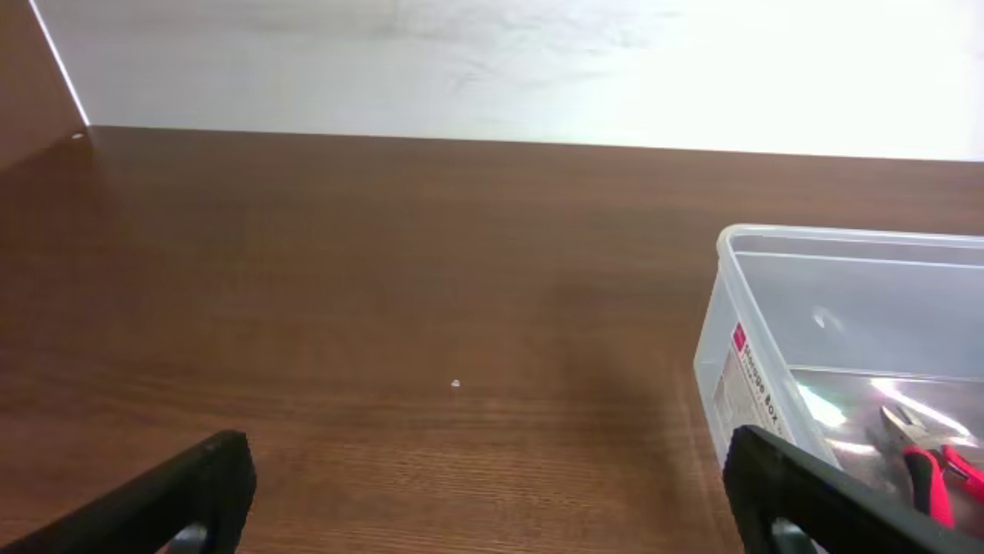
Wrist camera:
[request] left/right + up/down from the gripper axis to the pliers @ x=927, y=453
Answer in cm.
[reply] right: 23.5 cm, then down: 13.0 cm
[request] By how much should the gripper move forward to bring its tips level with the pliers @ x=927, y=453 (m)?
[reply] approximately 0.128 m
